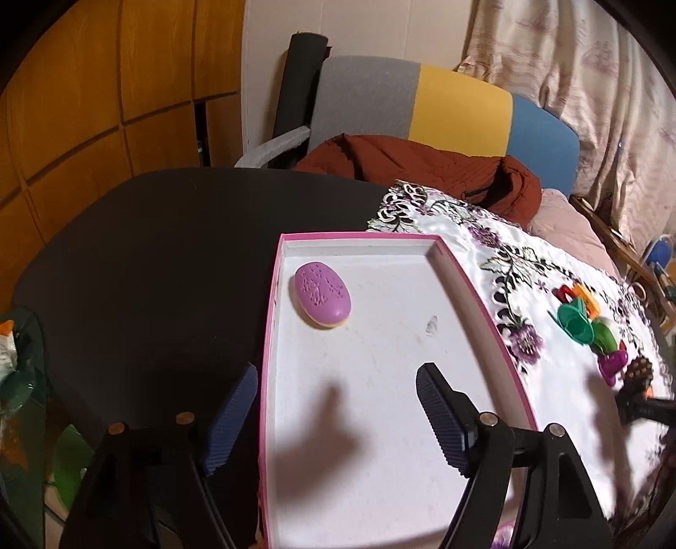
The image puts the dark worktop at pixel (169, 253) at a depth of 29.1 cm.
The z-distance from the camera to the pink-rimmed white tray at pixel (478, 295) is 22.7 cm.
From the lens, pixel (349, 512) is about 12.5 cm away.
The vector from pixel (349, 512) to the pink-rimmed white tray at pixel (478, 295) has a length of 21.7 cm.
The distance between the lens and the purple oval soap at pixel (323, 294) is 22.0 cm.
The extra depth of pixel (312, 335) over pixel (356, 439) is 5.9 cm.
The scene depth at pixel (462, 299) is 25.0 cm.
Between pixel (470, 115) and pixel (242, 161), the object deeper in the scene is pixel (470, 115).
